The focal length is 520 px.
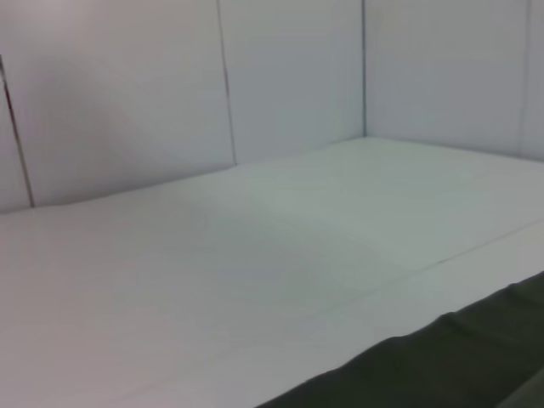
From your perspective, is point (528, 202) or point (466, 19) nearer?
point (528, 202)

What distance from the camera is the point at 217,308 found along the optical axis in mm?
510

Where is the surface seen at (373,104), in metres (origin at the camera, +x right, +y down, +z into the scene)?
(0.250, -0.239, 1.213)

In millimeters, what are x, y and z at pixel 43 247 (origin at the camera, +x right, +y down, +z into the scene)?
(-299, 55, 702)

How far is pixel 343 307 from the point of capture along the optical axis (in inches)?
19.43

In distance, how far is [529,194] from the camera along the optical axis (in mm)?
772

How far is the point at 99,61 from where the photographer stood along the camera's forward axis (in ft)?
2.83

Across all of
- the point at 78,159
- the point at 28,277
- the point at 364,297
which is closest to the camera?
the point at 364,297

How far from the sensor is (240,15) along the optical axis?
0.98 meters

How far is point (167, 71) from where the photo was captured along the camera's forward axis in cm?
92.6

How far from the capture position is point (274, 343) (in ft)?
1.46

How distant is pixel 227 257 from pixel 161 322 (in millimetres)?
150

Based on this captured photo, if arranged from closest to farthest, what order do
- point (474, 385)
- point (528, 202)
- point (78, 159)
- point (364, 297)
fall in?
point (474, 385), point (364, 297), point (528, 202), point (78, 159)

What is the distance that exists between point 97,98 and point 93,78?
32 millimetres

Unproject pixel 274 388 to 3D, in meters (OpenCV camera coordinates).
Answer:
(0.006, 0.135, 0.389)

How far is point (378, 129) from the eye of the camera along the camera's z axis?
1.22 metres

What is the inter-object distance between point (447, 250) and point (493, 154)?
484 mm

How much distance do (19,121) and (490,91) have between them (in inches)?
32.47

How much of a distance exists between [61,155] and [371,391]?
683mm

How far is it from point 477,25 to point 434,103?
172mm

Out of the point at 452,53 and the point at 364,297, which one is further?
the point at 452,53

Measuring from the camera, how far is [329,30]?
1.10m

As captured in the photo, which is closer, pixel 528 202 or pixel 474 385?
pixel 474 385
